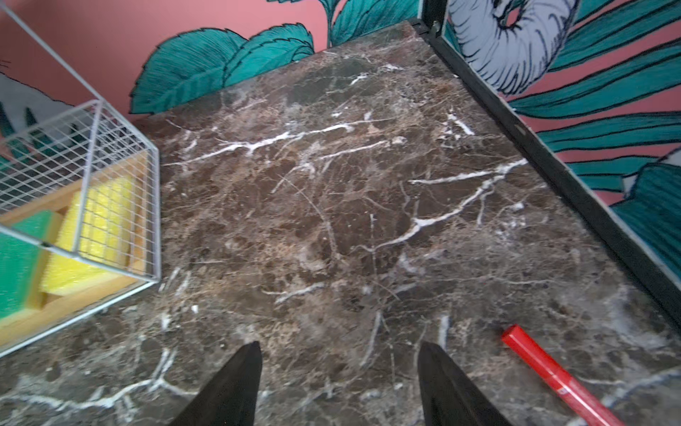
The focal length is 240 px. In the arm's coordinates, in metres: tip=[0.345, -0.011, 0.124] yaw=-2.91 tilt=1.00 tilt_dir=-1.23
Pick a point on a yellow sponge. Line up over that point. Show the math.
Yellow sponge: at (69, 276)
Where the gripper would land: (360, 363)
Offset right in the image ≈ -0.276 m
Offset up in the image ≈ 0.072 m
Image right, in the arm's axes = (cos(yaw), sin(yaw)) = (cos(-2.91), sin(-2.91)) = (-0.973, -0.230)
Image up, in the arm's axes = (-sin(yaw), cos(yaw)) = (0.230, -0.973)
Move = offset right × image right + offset up × image up = -0.276 × (-0.973, -0.230) + 0.072 × (0.230, -0.973) = (0.285, -0.007) m
Target = tip + move = (0.345, -0.011) + (0.285, -0.007) = (0.630, -0.018) m
Distance to move = √(0.285² + (-0.007)²) = 0.285 m
Lined up to begin with (within 0.02 m)? 0.285 ≥ 0.02, so no
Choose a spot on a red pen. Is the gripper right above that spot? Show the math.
Red pen: at (564, 383)
Where the gripper would land: (360, 363)
Offset right in the image ≈ 0.132 m
Offset up in the image ≈ -0.014 m
Image right, in the arm's axes = (cos(yaw), sin(yaw)) = (cos(-2.91), sin(-2.91)) = (-0.973, -0.230)
Image up, in the arm's axes = (-sin(yaw), cos(yaw)) = (0.230, -0.973)
Move = offset right × image right + offset up × image up = 0.132 × (-0.973, -0.230) + (-0.014) × (0.230, -0.973) = (-0.132, -0.017) m
Target = tip + move = (0.345, -0.011) + (-0.132, -0.017) = (0.213, -0.028) m
Distance to move = √((-0.132)² + (-0.017)²) = 0.133 m
Lined up (within 0.02 m)? 0.133 ≥ 0.02, so no
